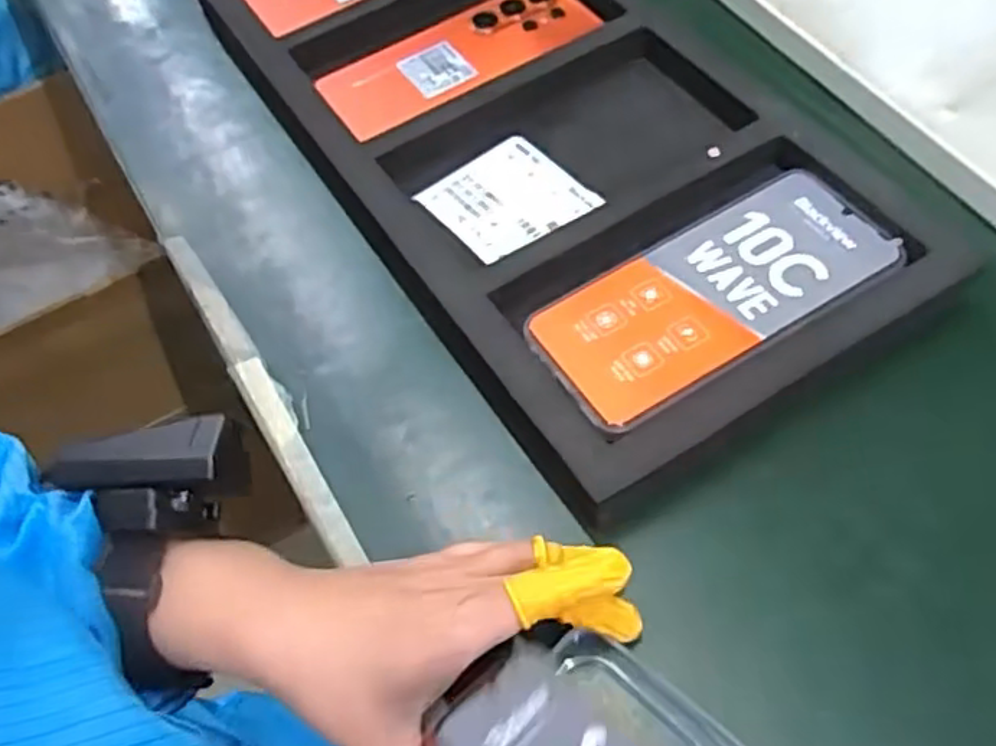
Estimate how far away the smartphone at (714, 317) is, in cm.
39.8
